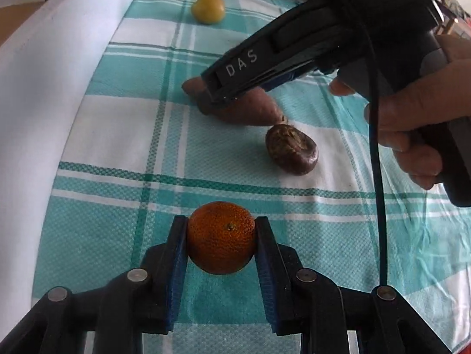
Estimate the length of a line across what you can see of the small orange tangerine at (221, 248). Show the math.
True size: about 3.2 cm
Endpoints: (221, 201), (221, 275)
Apparent size = 275 - 201 = 74 px
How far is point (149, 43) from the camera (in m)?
0.29
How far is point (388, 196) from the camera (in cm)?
21.8
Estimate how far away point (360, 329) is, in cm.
6.1
